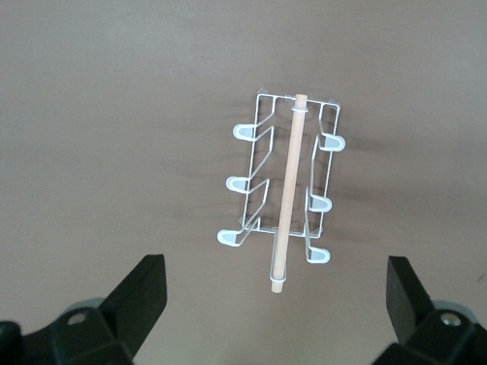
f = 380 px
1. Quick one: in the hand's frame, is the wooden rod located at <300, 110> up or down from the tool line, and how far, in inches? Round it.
Up: 3 inches.
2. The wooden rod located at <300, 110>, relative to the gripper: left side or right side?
Right.
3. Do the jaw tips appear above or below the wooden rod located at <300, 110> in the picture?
Below.
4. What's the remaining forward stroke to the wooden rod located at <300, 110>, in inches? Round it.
~11 inches.
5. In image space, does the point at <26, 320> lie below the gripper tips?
Yes.
